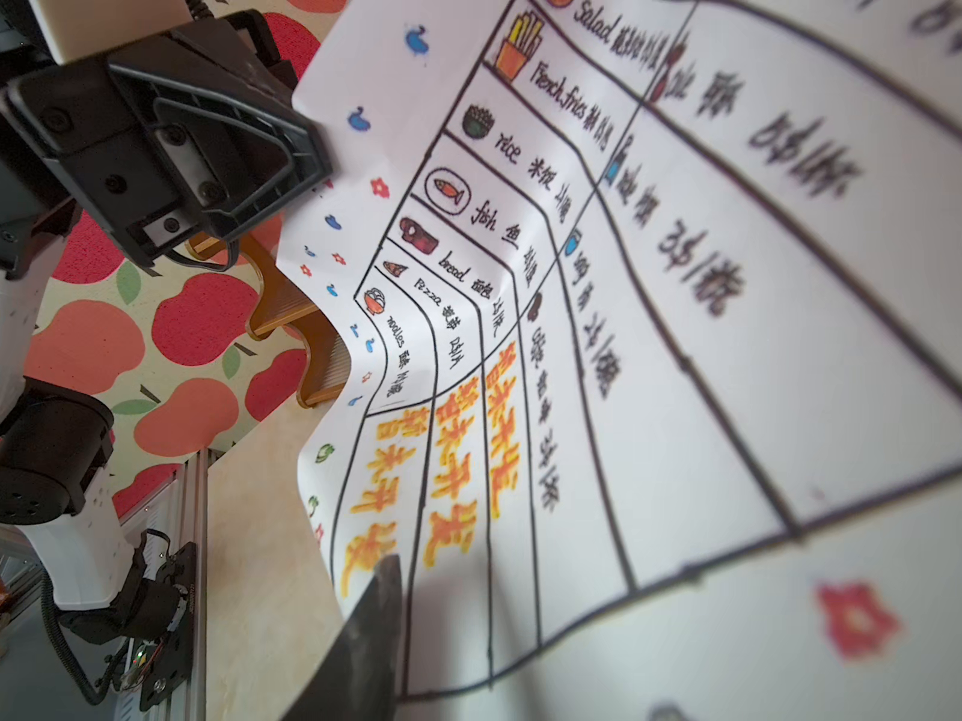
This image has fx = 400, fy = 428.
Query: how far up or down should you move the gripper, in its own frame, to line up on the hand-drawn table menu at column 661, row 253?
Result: You'd move 2.8 in up.
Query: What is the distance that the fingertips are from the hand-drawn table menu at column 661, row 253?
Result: I estimate 3.1 in.
